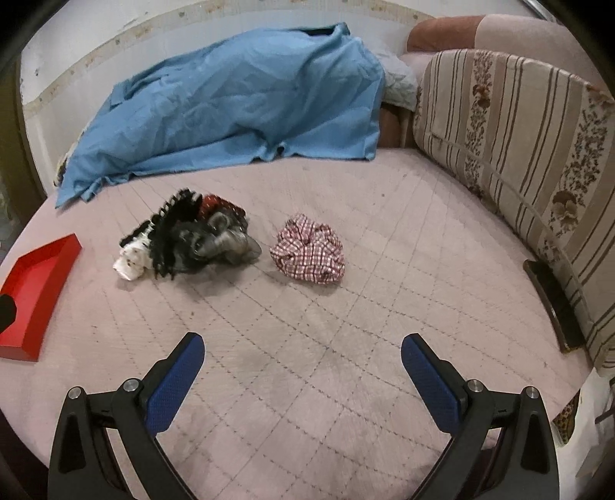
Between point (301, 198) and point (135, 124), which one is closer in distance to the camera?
point (301, 198)

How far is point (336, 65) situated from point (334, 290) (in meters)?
0.54

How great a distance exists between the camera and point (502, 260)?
0.26 metres

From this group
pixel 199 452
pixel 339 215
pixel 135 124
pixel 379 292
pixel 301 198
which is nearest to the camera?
pixel 199 452

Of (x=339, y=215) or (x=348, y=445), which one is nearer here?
(x=348, y=445)

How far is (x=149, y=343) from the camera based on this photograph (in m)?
0.17

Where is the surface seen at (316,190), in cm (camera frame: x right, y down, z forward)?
(1.5, -9.9, 38.6)

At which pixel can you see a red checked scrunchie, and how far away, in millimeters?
[308, 250], 230 millimeters

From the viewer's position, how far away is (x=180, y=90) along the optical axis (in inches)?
16.77

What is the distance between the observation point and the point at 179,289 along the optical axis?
9.05 inches

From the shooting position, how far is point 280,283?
23.8 cm

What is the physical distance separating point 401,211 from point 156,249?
33.7cm

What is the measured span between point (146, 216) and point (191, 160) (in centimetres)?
22.0

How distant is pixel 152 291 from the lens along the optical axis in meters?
0.23

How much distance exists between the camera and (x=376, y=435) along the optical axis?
0.13 metres

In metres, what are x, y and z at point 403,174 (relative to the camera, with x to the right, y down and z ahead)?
(0.202, -0.161, 0.451)

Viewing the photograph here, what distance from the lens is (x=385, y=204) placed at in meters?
0.35

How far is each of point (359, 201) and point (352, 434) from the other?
1.028 ft

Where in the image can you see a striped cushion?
[519, 135]
